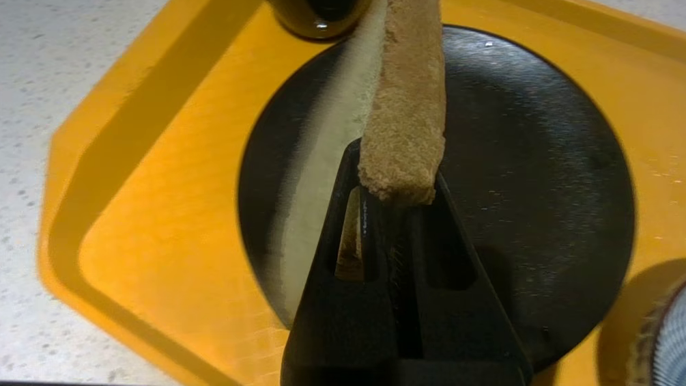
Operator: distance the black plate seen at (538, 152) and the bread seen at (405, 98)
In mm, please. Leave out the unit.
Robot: 161
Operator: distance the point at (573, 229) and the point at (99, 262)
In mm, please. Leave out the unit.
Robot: 254
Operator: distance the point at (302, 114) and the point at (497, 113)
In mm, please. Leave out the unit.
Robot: 110
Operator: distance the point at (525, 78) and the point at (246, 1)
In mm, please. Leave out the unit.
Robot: 187
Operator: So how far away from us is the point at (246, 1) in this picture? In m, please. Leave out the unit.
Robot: 0.294
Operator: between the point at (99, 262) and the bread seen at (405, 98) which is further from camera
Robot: point at (99, 262)
